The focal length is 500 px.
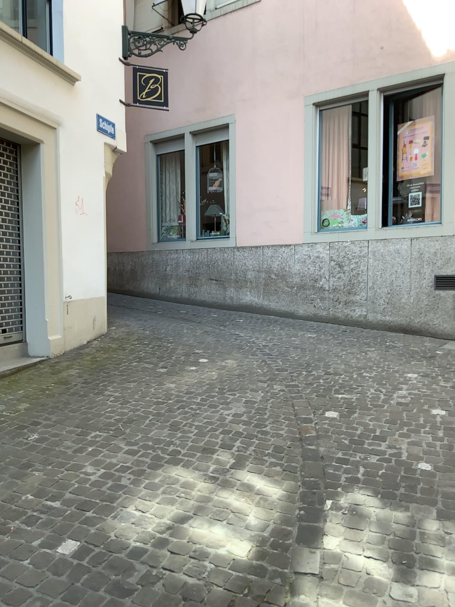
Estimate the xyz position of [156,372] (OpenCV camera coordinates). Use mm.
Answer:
(-681, 666, 4746)

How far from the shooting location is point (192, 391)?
4238mm

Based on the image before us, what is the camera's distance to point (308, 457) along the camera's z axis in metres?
3.05

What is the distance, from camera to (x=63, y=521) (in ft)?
7.77

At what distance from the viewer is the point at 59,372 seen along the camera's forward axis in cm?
475

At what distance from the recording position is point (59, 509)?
2467 millimetres

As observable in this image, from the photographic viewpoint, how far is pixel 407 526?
2326 millimetres

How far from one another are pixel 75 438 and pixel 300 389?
1918 millimetres

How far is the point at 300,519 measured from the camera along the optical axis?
94.8 inches

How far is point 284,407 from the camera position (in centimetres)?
388

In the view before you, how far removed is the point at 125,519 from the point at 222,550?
0.51 meters

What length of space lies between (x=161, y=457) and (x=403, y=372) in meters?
2.60

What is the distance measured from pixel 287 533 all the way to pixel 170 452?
1029 mm

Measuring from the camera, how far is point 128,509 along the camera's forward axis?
247 centimetres

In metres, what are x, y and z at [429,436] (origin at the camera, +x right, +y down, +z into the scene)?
(1.31, 0.88, 3.28)

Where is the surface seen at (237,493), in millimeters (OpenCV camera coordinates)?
(45, 1006, 2641)

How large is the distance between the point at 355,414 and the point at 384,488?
1.06 meters
